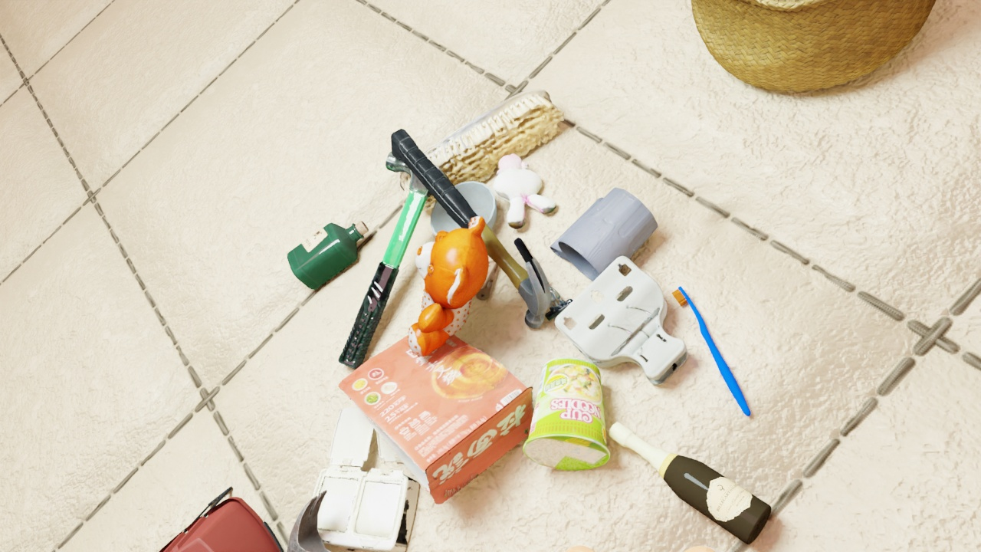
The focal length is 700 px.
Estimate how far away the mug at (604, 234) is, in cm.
93.3
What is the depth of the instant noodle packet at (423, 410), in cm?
88.3
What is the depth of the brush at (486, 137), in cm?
108.0
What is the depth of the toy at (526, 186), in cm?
103.6
